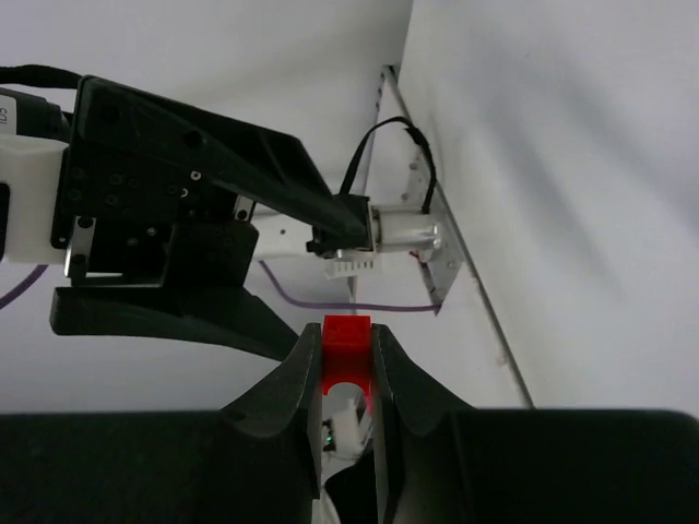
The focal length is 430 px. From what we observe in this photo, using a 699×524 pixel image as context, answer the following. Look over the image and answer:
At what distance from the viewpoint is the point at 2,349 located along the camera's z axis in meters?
1.15

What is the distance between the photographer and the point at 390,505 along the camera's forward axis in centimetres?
6.9

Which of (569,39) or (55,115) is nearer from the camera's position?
(55,115)

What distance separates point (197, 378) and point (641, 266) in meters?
1.40

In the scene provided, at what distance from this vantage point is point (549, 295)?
0.36m

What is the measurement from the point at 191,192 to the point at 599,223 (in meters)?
0.27

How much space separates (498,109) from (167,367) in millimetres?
1267

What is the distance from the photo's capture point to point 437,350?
61.1 cm

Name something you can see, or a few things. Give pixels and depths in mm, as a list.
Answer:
- red lego (347, 338): 128 mm

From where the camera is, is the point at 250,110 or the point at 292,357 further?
the point at 250,110

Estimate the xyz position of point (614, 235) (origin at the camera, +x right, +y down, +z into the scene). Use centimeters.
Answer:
(17.1, -2.1, 28.4)

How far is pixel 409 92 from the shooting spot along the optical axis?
64.7 cm

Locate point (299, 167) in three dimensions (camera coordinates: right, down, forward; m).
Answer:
(-0.030, -0.051, 0.221)

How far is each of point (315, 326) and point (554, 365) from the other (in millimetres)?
292

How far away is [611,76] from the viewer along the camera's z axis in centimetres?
27.6

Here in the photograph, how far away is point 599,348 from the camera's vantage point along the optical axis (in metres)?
0.31

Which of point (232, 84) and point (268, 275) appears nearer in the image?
point (232, 84)

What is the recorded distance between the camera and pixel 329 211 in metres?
0.18
